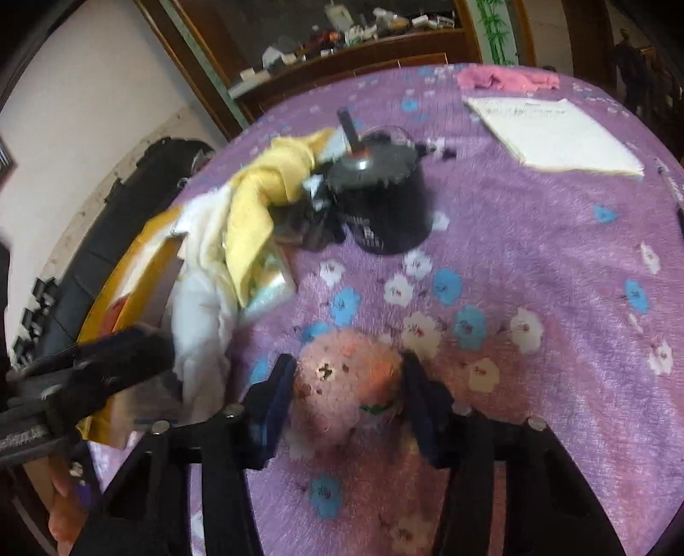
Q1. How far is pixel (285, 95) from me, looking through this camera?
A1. 907 mm.

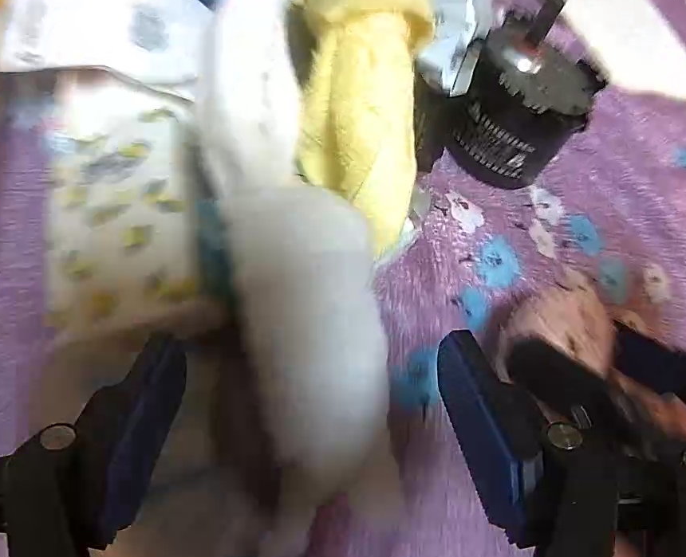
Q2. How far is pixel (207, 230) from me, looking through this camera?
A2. 150 mm.

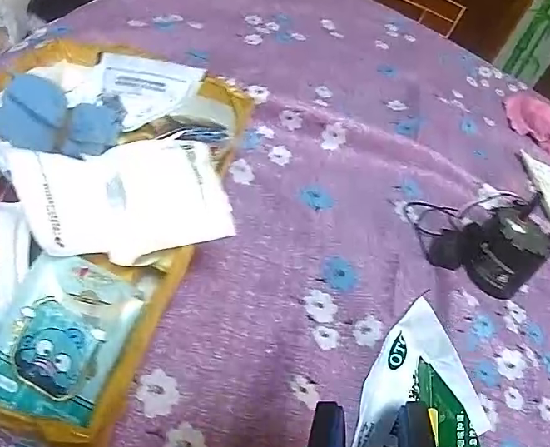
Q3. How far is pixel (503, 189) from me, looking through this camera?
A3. 497 mm.

